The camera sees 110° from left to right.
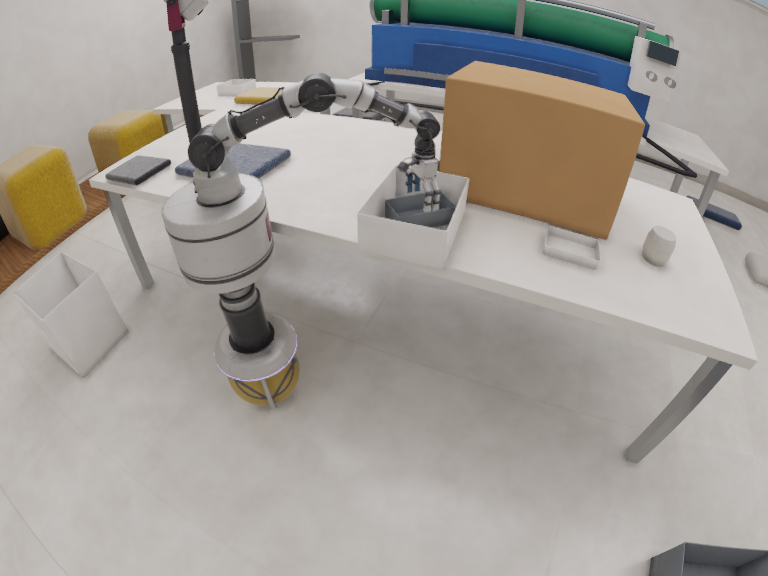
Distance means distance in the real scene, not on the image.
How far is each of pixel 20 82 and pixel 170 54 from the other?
7.562 ft

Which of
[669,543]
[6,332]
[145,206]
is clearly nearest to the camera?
[669,543]

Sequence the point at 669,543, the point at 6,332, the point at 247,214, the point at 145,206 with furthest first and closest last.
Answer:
the point at 145,206 > the point at 6,332 > the point at 669,543 > the point at 247,214

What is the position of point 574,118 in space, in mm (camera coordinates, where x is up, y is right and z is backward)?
(561, 631, -1140)

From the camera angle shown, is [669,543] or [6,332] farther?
[6,332]

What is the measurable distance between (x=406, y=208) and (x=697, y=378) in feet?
4.196

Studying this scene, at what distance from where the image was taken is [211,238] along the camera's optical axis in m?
1.063

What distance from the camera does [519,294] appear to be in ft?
3.838

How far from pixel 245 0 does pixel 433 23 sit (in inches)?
149.89

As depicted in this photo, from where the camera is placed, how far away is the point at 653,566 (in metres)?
1.099

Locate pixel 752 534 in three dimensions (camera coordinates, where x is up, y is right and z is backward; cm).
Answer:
(-121.6, 181.8, -109.0)

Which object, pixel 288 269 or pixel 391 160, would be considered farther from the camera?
pixel 288 269

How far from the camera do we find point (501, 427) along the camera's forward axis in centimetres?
170.9

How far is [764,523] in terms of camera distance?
3.635 ft

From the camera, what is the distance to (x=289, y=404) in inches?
70.69

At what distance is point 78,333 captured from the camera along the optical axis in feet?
5.662

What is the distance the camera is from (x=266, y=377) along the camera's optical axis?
1509 millimetres

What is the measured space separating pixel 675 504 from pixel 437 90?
3.173 m

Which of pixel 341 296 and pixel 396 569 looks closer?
pixel 396 569

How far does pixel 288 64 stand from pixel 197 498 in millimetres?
6084

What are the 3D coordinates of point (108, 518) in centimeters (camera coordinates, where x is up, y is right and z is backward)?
(-101.6, -121.5, -126.1)

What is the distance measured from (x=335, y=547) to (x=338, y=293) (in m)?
1.442

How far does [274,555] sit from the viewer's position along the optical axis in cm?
126.1
